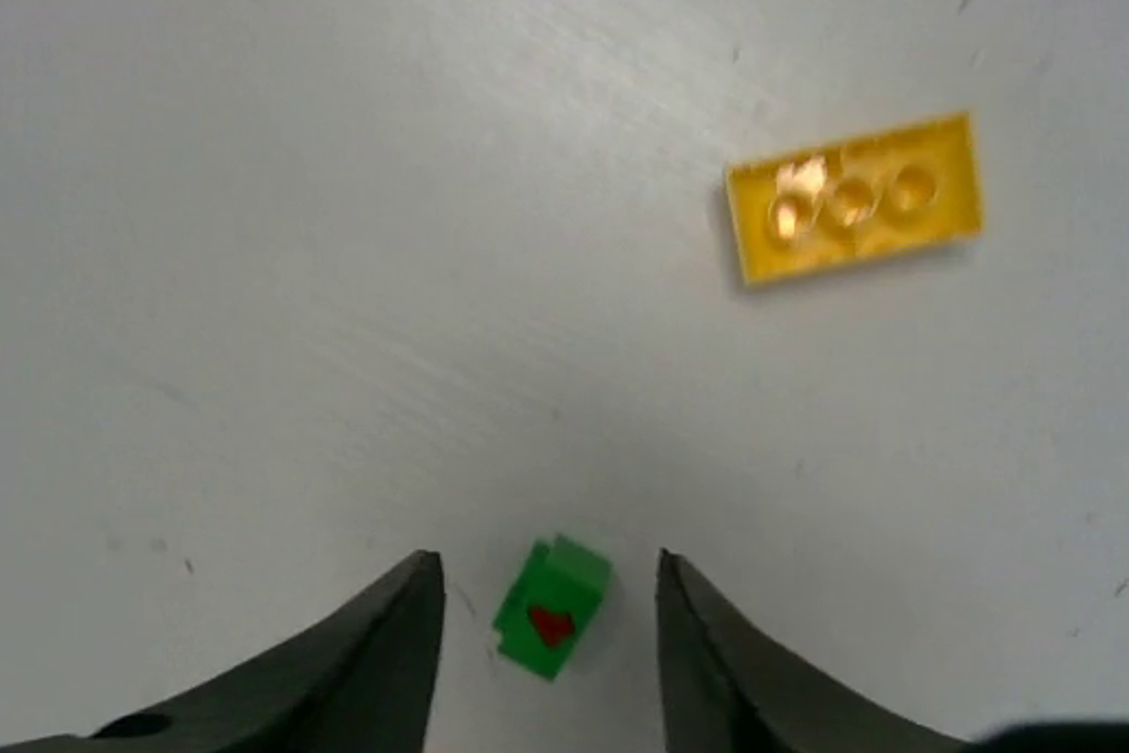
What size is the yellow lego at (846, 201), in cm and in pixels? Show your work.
Actual size ≈ 6.2 cm
Opposite edges: (734, 228), (975, 172)
Size in the image = sqrt((975 - 734)^2 + (228 - 172)^2) = 247 px
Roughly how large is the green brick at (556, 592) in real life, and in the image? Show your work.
Actual size ≈ 3.8 cm
Opposite edges: (519, 661), (581, 548)
Size in the image = sqrt((581 - 519)^2 + (661 - 548)^2) = 129 px
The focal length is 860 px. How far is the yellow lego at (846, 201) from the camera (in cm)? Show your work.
Distance from the camera = focal length * actual size / size in the image = 860 * 6.2 / 247 = 21.6 cm
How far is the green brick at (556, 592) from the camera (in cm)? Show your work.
Distance from the camera = focal length * actual size / size in the image = 860 * 3.8 / 129 = 25.3 cm
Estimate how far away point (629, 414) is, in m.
0.260
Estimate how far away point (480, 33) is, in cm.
23.9
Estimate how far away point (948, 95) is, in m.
0.233
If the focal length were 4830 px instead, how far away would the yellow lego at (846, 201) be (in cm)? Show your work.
Distance from the camera = focal length * actual size / size in the image = 4830 * 6.2 / 247 = 121.2 cm
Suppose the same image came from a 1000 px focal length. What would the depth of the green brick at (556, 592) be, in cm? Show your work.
Distance from the camera = focal length * actual size / size in the image = 1000 * 3.8 / 129 = 29.5 cm
